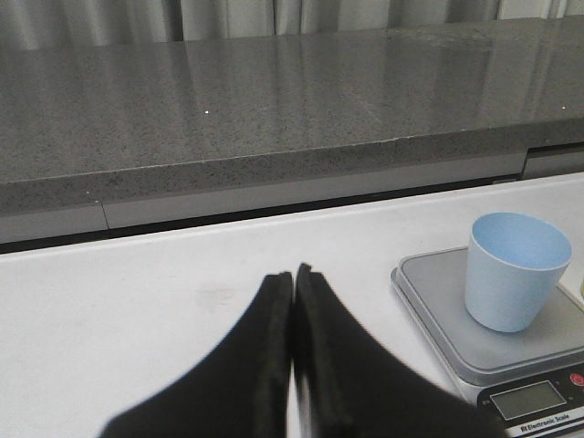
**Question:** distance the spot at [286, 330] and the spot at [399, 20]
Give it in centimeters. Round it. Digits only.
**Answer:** 122

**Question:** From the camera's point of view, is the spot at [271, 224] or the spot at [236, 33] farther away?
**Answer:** spot at [236, 33]

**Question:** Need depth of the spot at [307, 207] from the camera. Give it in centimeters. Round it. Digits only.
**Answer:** 62

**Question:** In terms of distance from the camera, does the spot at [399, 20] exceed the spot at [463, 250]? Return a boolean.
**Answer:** true

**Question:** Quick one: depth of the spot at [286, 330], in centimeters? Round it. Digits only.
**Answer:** 10

